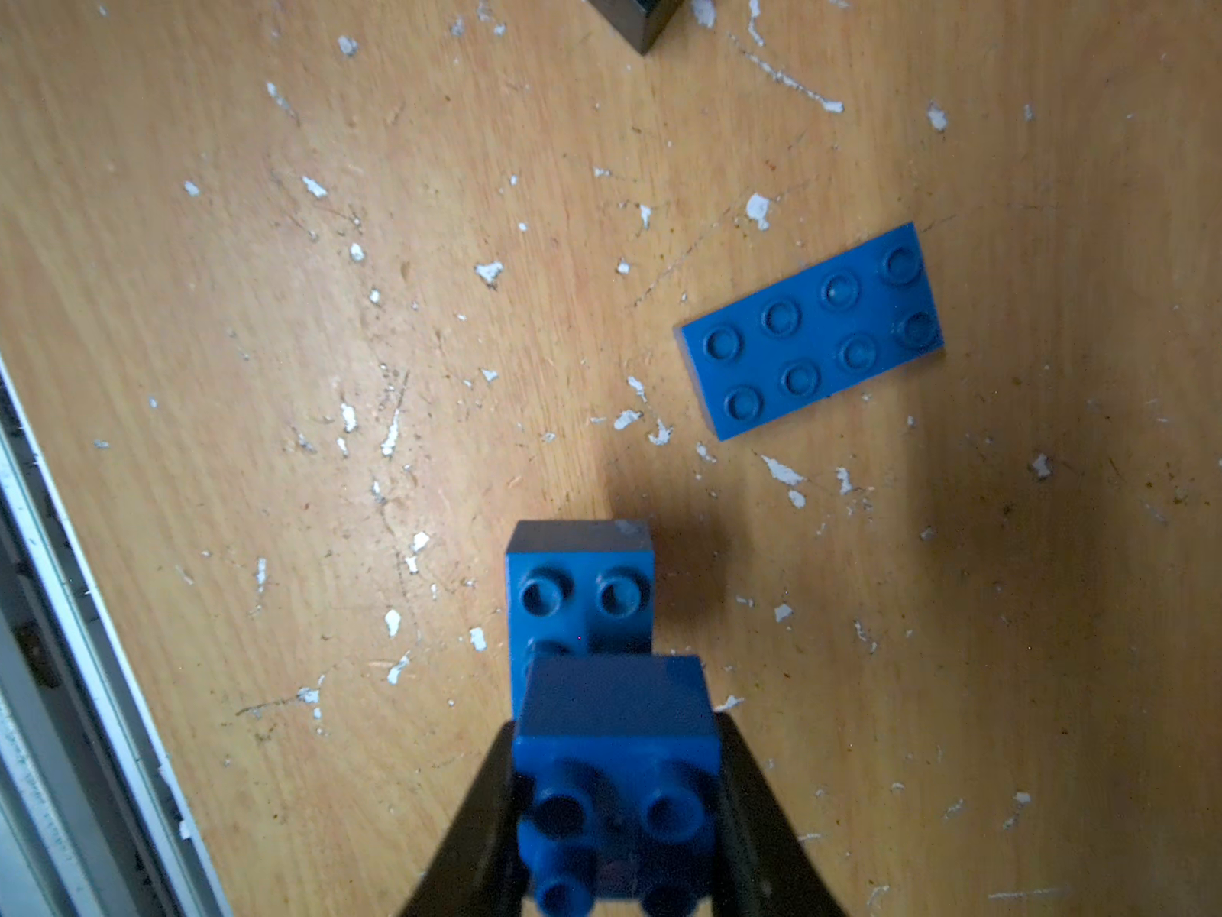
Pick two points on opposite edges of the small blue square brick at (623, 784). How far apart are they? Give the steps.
Real size ~ 2.6 cm
Opposite edges: (532, 785), (716, 784)
Size in the image = sqrt((716 - 532)**2 + (785 - 784)**2) = 184 px
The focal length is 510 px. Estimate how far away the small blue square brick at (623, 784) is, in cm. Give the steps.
Distance from the camera = focal length * real size / size in the image = 510 * 2.6 / 184 = 7.2 cm
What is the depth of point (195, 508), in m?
0.17
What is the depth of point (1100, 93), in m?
0.14
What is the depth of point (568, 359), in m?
0.15
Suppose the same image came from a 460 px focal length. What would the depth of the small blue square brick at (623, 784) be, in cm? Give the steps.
Distance from the camera = focal length * real size / size in the image = 460 * 2.6 / 184 = 6.5 cm
